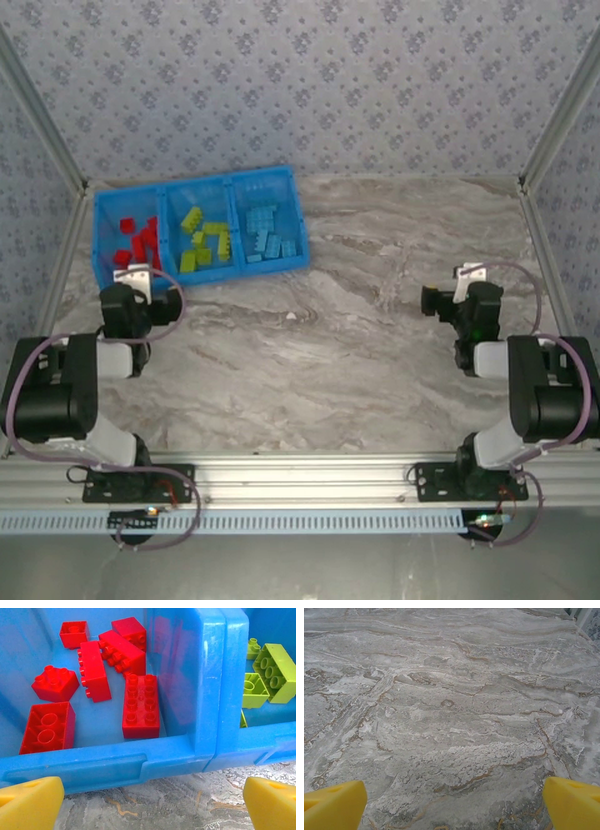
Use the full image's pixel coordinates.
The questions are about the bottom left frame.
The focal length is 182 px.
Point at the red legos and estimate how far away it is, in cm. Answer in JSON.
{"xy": [141, 705], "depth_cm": 16.6}
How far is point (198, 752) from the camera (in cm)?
10.0
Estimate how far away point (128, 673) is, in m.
0.196
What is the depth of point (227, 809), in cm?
13.6
